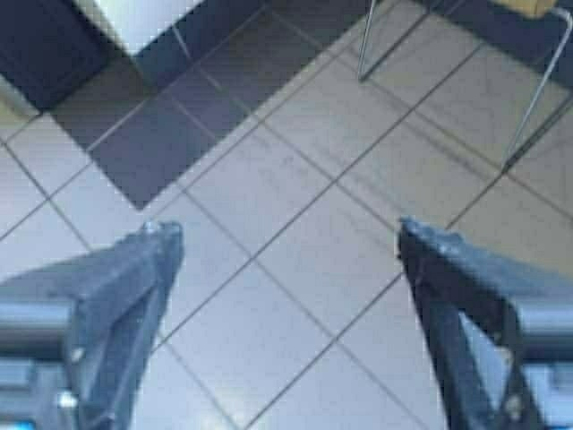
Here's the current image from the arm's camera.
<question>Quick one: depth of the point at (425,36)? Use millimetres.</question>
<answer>I'd say 1525 mm.</answer>
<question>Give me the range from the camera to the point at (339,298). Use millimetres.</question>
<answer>It's 1305 mm away.</answer>
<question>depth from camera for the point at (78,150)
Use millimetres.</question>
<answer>Looks like 1567 mm.</answer>
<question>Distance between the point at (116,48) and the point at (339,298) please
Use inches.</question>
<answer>Close to 38.0 in.</answer>
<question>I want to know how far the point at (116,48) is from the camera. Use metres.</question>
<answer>1.655 m.</answer>
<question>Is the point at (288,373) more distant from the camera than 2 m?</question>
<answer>nope</answer>
